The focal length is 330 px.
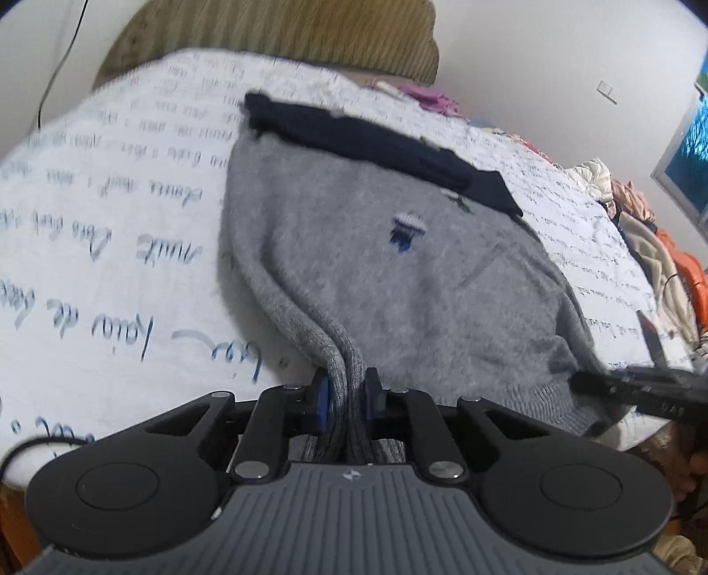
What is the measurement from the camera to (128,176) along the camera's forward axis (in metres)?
0.22

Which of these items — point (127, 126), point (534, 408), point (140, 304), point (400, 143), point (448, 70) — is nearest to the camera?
point (140, 304)

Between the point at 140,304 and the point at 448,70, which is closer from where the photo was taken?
the point at 140,304

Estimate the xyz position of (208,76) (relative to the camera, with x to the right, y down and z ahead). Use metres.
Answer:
(-0.270, -0.421, 0.481)

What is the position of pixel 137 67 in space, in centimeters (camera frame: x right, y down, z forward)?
(-58.5, -63.2, 59.4)

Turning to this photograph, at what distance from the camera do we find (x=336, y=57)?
117.9 centimetres

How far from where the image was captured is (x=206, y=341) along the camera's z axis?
16.2 cm

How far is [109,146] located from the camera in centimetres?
23.8

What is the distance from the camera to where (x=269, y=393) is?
0.312 feet

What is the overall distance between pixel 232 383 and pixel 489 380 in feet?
0.55

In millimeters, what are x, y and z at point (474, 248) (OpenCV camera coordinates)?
(130, -50, 324)

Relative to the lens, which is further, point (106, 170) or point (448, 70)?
point (448, 70)

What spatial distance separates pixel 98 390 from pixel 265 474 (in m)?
0.12

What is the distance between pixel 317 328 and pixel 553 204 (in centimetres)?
74.3

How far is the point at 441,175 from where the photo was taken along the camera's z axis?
42.6 centimetres

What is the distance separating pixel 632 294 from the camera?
490 mm

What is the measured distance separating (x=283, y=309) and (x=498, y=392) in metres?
0.15

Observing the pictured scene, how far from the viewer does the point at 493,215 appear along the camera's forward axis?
1.404 feet

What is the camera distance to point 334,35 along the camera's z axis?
1057mm

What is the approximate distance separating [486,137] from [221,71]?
0.78m

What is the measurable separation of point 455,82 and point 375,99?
5.921 feet

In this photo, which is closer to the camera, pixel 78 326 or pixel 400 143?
pixel 78 326

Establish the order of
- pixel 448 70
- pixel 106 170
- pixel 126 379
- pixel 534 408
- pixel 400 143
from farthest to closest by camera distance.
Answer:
1. pixel 448 70
2. pixel 400 143
3. pixel 106 170
4. pixel 534 408
5. pixel 126 379
